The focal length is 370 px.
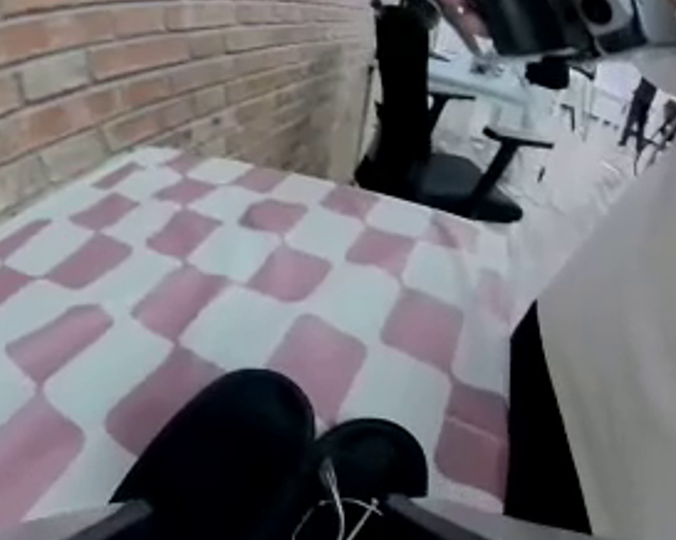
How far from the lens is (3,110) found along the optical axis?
13.51 inches

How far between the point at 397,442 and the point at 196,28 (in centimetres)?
78.4

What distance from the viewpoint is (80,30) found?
414 mm

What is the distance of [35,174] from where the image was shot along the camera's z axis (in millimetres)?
414

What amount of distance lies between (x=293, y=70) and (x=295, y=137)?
0.747 ft

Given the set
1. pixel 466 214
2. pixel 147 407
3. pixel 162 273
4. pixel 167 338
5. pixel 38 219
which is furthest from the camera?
pixel 466 214

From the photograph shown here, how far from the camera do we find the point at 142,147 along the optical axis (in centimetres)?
59.1

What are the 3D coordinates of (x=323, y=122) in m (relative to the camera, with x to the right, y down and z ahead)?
(-0.047, -0.582, 1.453)

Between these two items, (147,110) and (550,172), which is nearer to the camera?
(147,110)

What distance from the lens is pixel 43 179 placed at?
16.88 inches

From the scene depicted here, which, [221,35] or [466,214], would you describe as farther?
[466,214]

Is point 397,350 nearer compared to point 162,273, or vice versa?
point 397,350

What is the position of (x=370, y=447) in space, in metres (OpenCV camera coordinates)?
(0.021, 0.102, 0.203)

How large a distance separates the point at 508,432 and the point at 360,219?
28.8 centimetres

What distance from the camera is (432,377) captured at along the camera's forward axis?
0.28 meters

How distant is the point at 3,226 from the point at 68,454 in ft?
1.21

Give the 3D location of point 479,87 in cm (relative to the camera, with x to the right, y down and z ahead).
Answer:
(62.4, -79.1, 157.0)

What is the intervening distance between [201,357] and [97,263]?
174mm

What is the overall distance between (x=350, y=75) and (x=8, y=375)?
67.32 inches

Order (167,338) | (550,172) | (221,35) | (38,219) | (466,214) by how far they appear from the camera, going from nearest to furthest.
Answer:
(167,338) → (38,219) → (221,35) → (466,214) → (550,172)

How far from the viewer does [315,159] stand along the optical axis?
1.50m

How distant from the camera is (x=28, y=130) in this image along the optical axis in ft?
1.26

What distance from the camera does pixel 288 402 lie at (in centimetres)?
21.4
